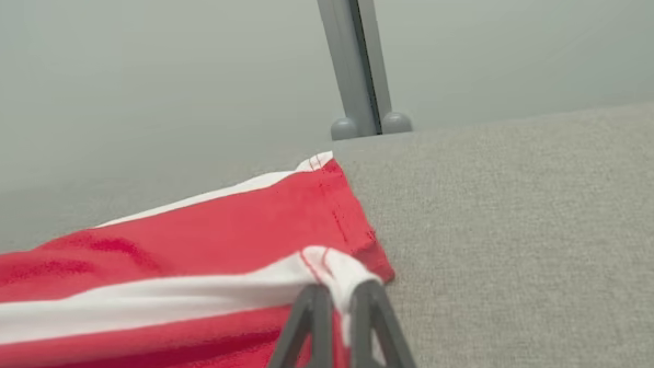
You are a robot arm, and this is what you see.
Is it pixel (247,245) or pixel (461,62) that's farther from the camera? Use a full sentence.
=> Of the two, pixel (247,245) and pixel (461,62), the farther is pixel (461,62).
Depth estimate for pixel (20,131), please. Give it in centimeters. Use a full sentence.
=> The camera sees pixel (20,131) at a depth of 87.6 cm.
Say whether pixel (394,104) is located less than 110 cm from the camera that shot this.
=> Yes.
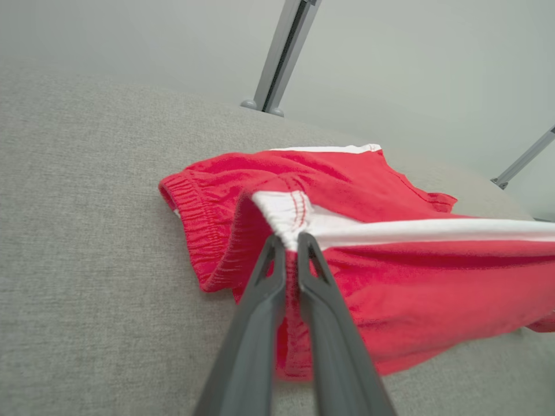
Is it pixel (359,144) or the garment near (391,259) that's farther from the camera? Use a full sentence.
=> Of the two, pixel (359,144) and the garment near (391,259), the farther is pixel (359,144).
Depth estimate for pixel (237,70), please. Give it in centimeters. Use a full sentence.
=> The camera sees pixel (237,70) at a depth of 65.0 cm.
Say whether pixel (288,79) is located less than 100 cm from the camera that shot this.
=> Yes.
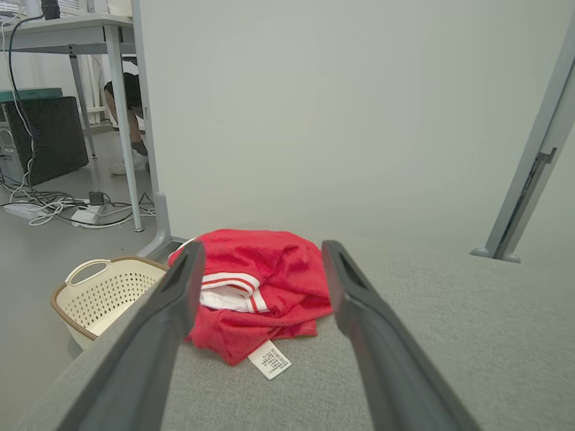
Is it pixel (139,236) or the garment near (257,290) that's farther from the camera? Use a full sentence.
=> Of the two, pixel (139,236) and the garment near (257,290), the farther is pixel (139,236).
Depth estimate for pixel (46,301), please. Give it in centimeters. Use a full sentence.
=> The camera sees pixel (46,301) at a depth of 82.1 cm.
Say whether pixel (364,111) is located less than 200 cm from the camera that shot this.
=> Yes.
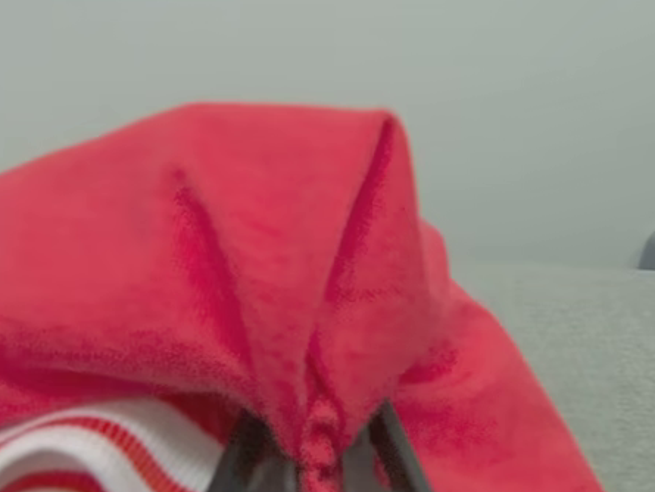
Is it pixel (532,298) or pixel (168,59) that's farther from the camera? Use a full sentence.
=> Of the two, pixel (532,298) and pixel (168,59), the farther is pixel (168,59).
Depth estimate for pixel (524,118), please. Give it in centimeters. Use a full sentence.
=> The camera sees pixel (524,118) at a depth of 62.2 cm.
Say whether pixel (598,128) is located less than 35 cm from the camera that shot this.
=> No.
